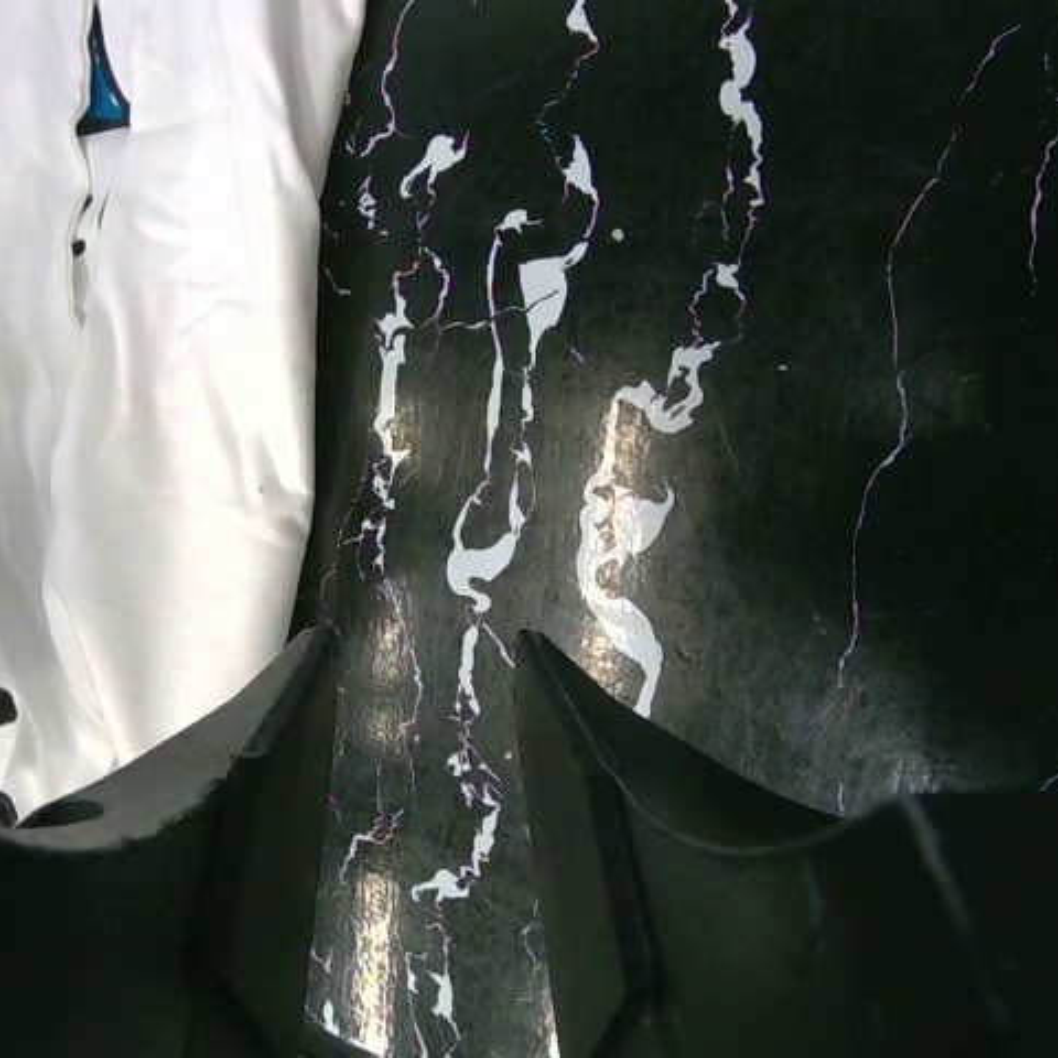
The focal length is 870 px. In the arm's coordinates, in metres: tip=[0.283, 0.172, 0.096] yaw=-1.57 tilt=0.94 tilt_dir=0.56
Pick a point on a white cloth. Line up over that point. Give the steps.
White cloth: pixel (109, 468)
Going straight down, the gripper lands at: (617, 583)
Gap right in the picture ≈ -0.172 m
Gap up in the picture ≈ 0.027 m
Picture right, in the arm's axes = (cos(yaw), sin(yaw)) = (cos(-1.57), sin(-1.57)) = (0.001, -1.000)
Picture up, in the arm's axes = (-sin(yaw), cos(yaw)) = (1.000, 0.001)
Move = gap right · picture right + gap up · picture up = -0.172 · (0.001, -1.000) + 0.027 · (1.000, 0.001) = (0.027, 0.172) m
Target = tip + move = (0.283, 0.172) + (0.027, 0.172) = (0.310, 0.344) m
Length of the move = √(0.027² + 0.172²) = 0.174 m
Lined up already (within 0.02 m)? 0.174 ≥ 0.02, so no
